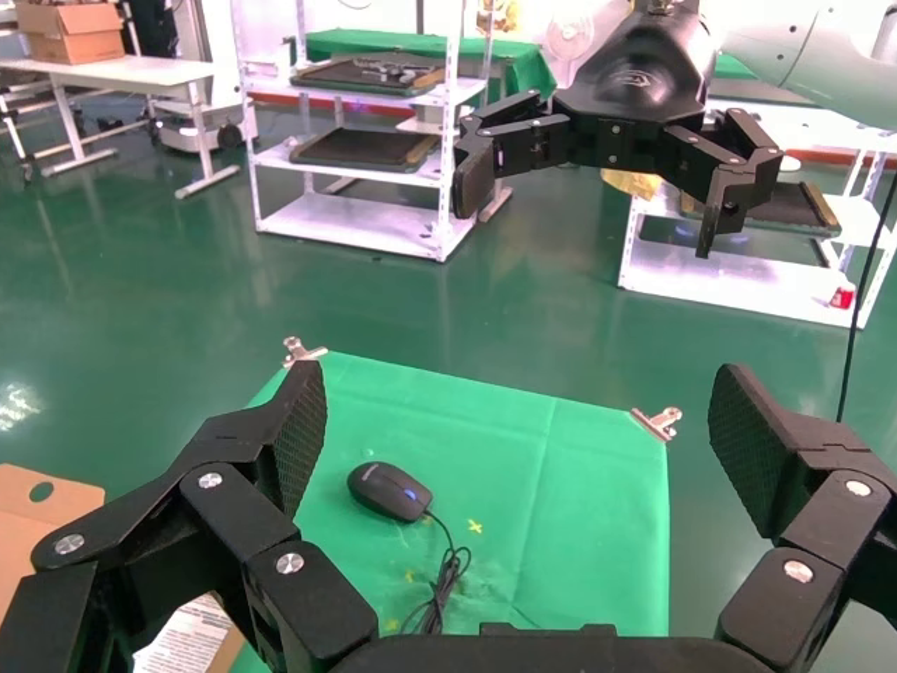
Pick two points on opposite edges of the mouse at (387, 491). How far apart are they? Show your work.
Real size ~ 5.3 cm
Edge pixels: (378, 512), (399, 469)
Apparent size = sqrt((399 - 378)**2 + (512 - 469)**2) = 48 px
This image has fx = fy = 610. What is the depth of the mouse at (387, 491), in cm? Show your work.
Distance from the camera = focal length * real size / apparent size = 610 * 5.3 / 48 = 67.4 cm
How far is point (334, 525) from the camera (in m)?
0.693
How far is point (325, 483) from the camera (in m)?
0.742
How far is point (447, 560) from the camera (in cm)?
66.0
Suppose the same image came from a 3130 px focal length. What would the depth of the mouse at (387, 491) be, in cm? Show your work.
Distance from the camera = focal length * real size / apparent size = 3130 * 5.3 / 48 = 345.6 cm
